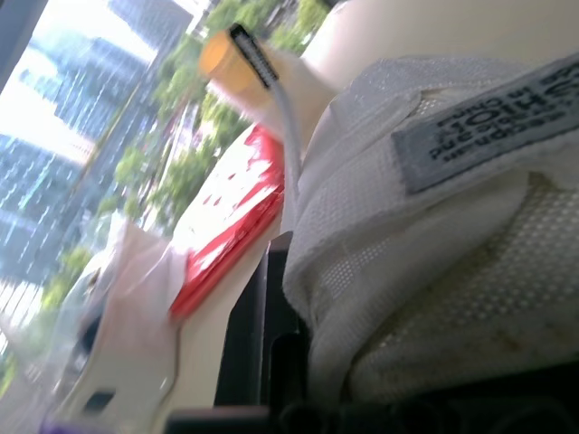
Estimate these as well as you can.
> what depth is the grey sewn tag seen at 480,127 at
54 millimetres
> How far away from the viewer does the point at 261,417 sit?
54 millimetres
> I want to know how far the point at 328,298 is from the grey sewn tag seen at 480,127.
36 millimetres
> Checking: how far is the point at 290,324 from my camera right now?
62 millimetres
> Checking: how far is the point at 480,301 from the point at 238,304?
45 millimetres
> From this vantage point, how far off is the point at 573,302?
54 millimetres
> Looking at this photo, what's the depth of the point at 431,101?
65 millimetres
